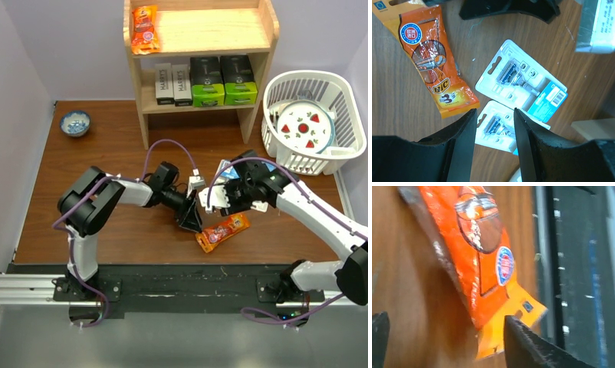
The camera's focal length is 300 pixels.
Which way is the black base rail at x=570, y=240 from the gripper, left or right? right
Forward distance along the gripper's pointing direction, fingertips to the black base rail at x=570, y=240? approx. 14.2 cm
